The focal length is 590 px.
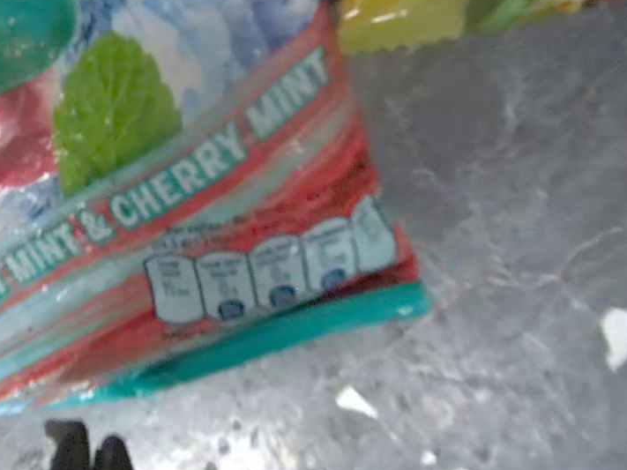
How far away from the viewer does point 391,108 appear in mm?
121

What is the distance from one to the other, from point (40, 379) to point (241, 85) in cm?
6.2

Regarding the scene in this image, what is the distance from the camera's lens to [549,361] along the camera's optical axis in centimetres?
13.9

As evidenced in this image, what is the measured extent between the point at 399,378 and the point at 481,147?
0.149 feet

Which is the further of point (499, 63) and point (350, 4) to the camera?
point (499, 63)

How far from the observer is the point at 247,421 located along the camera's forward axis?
136 mm

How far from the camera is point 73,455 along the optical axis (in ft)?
0.28

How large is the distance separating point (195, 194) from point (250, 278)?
1.6 cm

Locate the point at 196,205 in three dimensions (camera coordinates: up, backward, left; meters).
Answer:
(0.004, -0.094, 0.018)

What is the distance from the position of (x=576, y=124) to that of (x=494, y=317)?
0.04m

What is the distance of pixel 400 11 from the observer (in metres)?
0.10

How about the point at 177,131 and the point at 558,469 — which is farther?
the point at 558,469

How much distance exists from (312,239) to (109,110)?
0.124 feet

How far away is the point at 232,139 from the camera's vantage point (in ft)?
0.30

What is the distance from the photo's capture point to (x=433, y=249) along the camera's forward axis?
0.13m

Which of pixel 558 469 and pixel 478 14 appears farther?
pixel 558 469

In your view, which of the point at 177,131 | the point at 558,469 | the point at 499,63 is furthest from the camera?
the point at 558,469

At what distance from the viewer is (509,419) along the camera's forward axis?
14.2cm

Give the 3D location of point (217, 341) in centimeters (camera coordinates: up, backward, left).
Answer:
(-1.7, -10.6, 1.7)

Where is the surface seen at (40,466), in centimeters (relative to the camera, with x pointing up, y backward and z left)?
(-5.1, -13.4, 6.2)

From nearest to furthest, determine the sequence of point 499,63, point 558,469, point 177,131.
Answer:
point 177,131 → point 499,63 → point 558,469

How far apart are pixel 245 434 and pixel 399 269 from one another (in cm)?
5.2

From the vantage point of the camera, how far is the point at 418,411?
139 millimetres
